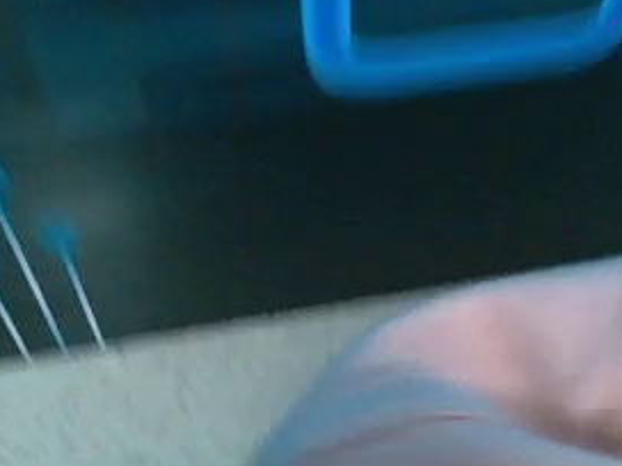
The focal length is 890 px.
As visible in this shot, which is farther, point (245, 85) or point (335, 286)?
point (335, 286)

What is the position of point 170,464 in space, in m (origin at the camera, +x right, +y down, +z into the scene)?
(-0.064, 0.106, 0.402)

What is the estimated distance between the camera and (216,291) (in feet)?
1.399

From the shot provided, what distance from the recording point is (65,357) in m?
0.441

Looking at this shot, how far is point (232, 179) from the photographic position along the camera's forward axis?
0.374m

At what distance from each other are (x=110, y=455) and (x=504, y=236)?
0.701 feet

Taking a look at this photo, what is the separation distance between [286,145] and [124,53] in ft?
0.251

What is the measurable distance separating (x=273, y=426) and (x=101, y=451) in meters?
0.080

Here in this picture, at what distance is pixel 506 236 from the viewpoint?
1.419 feet

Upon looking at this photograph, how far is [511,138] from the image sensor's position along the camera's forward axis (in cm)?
38.4

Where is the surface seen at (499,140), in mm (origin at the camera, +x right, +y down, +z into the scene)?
(81, -39, 384)

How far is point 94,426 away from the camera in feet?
1.367

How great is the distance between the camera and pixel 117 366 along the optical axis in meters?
0.436

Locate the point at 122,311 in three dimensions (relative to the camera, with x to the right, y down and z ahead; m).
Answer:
(-0.090, 0.038, 0.426)

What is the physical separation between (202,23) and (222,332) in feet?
0.588

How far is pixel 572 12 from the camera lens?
339 millimetres

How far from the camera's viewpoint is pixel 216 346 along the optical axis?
0.442m

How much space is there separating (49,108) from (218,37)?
6.8cm

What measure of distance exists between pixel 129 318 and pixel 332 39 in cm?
17.7
